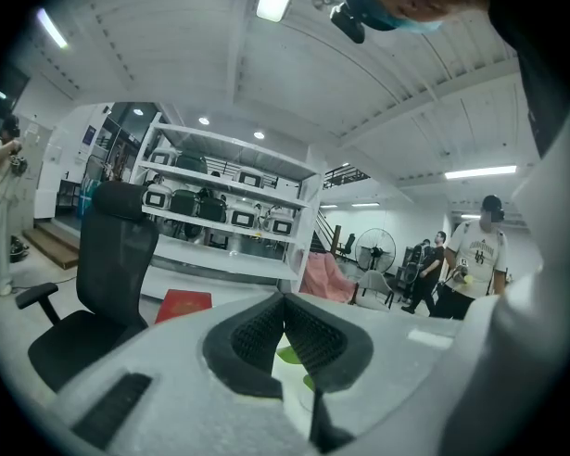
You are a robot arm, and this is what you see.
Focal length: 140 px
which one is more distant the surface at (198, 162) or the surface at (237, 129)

The surface at (237, 129).

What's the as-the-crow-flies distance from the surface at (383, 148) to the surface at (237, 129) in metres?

2.85 meters.

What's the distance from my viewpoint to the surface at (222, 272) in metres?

1.96 meters.

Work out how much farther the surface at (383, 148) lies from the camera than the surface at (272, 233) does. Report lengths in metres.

0.47 meters.

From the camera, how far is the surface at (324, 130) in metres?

2.17 meters.

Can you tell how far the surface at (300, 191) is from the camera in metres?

2.15 meters.

